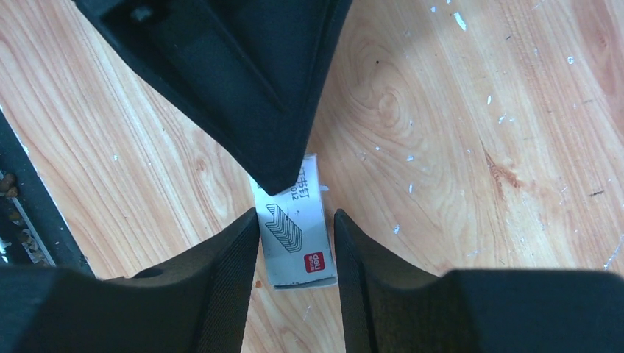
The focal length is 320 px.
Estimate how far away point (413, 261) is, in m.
0.156
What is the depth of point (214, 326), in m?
0.077
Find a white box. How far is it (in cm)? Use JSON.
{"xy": [291, 215], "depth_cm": 13.6}
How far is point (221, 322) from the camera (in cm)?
8.3
